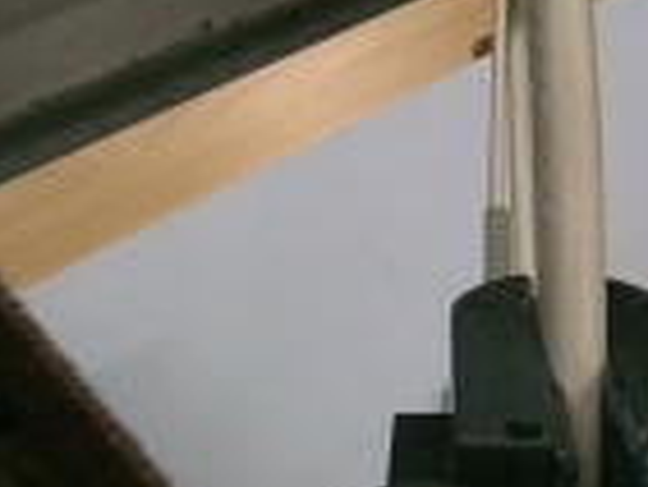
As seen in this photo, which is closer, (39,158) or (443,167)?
(443,167)

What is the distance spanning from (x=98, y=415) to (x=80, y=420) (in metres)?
0.019

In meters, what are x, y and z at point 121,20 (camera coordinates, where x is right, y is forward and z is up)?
(-0.328, 1.735, 0.367)

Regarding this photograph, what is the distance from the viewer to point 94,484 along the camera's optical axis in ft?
1.025

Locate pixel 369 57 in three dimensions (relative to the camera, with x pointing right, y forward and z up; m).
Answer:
(0.030, 0.621, 0.114)

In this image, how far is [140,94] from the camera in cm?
158.9

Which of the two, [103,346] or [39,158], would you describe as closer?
[103,346]

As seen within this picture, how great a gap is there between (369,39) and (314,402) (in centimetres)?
29.7

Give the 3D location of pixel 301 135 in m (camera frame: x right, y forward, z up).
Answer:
(-0.011, 0.571, 0.060)

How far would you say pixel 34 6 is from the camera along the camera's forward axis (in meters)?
1.769

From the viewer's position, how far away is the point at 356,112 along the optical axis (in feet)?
1.912

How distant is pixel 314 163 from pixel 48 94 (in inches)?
45.67

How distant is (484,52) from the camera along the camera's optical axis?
622mm

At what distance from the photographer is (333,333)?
43.9 centimetres

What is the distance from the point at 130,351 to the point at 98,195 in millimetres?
130

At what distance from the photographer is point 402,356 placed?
0.428m

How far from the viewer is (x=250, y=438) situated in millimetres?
401

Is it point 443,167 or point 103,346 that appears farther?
point 443,167

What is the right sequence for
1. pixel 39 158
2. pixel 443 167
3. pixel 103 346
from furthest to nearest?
pixel 39 158, pixel 443 167, pixel 103 346

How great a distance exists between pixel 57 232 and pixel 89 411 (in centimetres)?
27.2

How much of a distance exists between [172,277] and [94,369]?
59 mm

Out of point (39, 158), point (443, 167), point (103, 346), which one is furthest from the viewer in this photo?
point (39, 158)

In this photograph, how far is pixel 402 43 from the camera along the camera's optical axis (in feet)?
2.072
